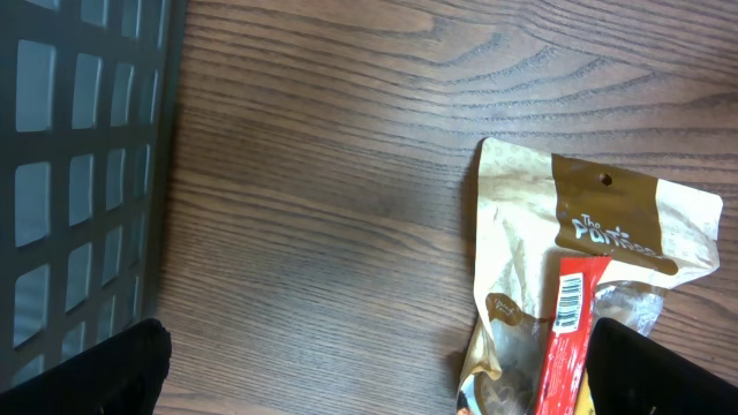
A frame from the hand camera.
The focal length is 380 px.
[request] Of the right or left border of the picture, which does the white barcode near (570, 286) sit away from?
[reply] Left
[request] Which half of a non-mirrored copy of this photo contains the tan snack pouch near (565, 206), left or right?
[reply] Right
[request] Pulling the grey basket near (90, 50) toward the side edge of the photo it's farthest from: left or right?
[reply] Right
